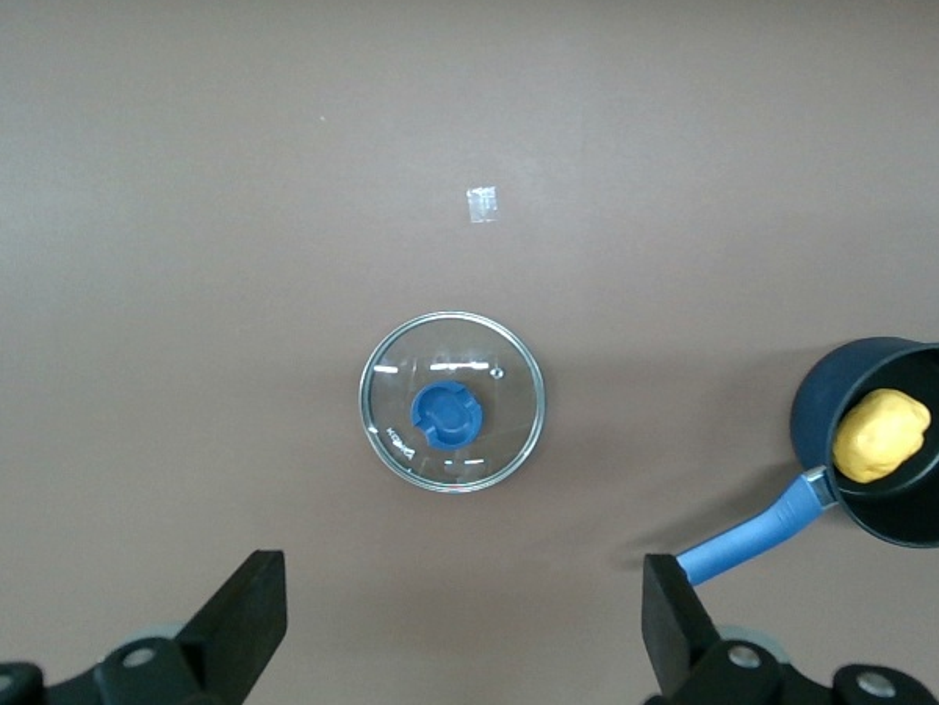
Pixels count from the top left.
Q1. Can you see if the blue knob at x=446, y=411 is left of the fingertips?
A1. yes

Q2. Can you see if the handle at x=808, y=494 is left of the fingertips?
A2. no

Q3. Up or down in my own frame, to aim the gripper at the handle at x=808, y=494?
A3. down

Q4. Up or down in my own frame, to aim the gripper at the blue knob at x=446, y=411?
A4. down

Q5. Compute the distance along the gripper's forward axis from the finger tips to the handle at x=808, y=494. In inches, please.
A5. 12.6 in

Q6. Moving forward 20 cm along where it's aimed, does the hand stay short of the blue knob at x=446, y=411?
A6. yes

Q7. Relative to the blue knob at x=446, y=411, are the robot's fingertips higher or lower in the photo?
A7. lower

